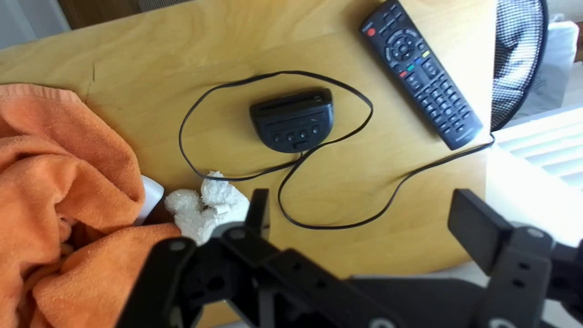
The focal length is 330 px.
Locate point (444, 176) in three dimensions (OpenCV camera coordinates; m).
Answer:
(0.218, 0.017, 0.481)

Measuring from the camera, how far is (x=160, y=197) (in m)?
0.421

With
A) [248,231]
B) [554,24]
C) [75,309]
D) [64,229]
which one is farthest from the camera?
[554,24]

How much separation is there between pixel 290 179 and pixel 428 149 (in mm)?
193

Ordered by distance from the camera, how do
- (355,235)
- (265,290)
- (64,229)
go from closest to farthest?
(265,290)
(64,229)
(355,235)

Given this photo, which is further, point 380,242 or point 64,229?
point 380,242

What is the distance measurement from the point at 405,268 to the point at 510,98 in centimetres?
53.5

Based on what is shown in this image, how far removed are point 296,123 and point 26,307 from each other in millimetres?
327

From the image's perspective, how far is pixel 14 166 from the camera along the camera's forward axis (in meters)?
0.318

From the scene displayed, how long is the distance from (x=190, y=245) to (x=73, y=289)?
299 mm

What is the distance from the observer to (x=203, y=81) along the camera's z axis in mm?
382

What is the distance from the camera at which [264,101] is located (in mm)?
402

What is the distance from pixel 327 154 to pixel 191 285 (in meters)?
0.354

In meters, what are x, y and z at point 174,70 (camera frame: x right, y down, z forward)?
(-0.132, -0.106, 0.373)

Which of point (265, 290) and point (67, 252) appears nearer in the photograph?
point (265, 290)

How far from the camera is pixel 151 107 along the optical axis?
38.9 cm

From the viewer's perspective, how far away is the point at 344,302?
0.077m

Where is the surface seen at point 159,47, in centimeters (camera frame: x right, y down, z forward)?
(-14.4, -12.7, 36.0)

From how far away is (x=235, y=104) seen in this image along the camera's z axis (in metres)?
0.400

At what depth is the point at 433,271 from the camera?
0.568 meters

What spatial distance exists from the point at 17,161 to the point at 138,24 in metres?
0.180

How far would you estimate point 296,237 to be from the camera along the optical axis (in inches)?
19.79
